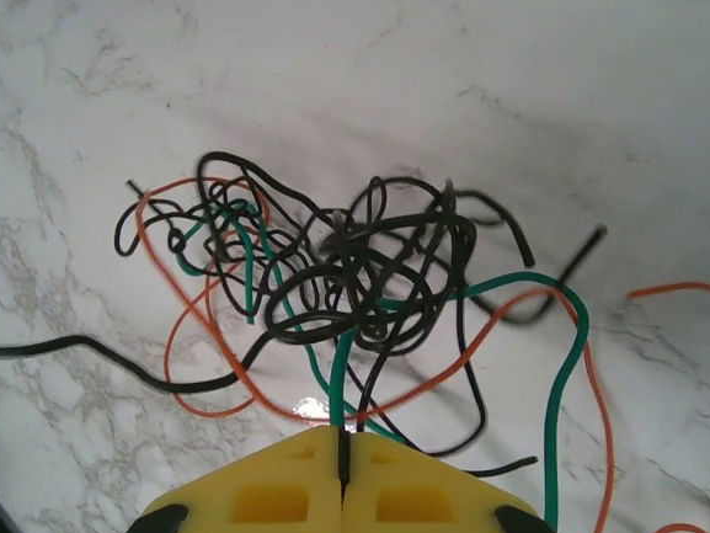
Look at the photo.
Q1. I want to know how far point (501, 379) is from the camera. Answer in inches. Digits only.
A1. 6.5

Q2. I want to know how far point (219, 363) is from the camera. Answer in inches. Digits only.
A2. 8.6

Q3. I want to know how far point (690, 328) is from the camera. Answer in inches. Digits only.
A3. 5.6

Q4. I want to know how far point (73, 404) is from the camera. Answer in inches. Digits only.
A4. 10.4

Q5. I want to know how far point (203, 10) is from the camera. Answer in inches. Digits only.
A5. 9.1

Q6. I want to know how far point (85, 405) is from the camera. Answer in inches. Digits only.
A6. 10.2

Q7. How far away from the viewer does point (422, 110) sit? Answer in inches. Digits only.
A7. 7.2

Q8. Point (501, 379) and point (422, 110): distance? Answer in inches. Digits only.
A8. 4.0

